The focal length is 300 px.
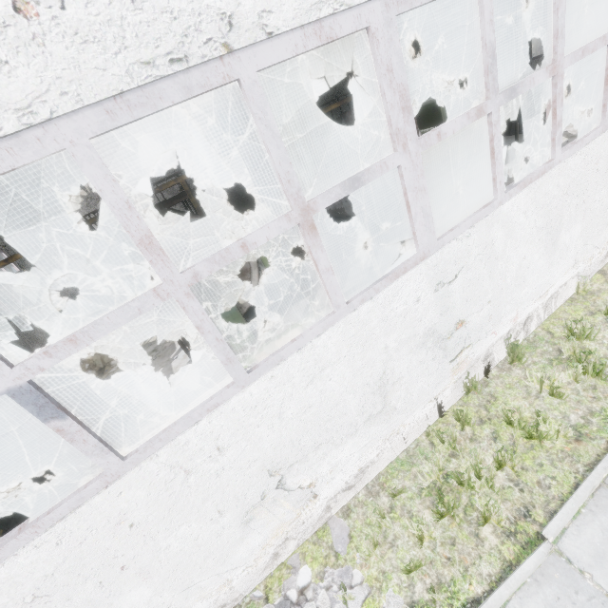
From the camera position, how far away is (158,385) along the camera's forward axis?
8.83 meters

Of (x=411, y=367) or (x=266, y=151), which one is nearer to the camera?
(x=266, y=151)

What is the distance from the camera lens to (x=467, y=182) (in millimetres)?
12328

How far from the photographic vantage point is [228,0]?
6.81ft

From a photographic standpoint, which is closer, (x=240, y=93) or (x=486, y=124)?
(x=240, y=93)

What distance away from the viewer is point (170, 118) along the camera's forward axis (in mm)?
14125

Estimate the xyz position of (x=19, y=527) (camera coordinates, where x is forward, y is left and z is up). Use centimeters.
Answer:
(254, 238, -187)

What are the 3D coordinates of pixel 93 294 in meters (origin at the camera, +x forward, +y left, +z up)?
(17.78, 12.31, 0.58)

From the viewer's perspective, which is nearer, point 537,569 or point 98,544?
point 98,544

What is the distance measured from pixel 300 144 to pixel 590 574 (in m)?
15.2

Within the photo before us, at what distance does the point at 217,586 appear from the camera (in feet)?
12.0

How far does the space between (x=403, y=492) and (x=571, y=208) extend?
5163mm

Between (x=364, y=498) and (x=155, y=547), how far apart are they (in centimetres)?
271

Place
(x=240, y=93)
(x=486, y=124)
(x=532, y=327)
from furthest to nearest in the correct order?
(x=532, y=327)
(x=486, y=124)
(x=240, y=93)

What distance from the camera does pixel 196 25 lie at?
6.67ft

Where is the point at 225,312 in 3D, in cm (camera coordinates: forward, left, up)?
(811, 209, -22)

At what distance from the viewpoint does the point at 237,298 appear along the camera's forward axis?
969 centimetres

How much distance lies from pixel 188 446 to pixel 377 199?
10.3 meters

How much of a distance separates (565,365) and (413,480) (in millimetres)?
2901

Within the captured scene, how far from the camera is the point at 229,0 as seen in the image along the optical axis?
2.08 meters

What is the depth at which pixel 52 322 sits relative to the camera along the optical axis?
14.8 metres

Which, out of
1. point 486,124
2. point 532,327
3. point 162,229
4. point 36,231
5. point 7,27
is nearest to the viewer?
point 7,27

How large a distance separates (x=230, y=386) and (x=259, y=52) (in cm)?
282
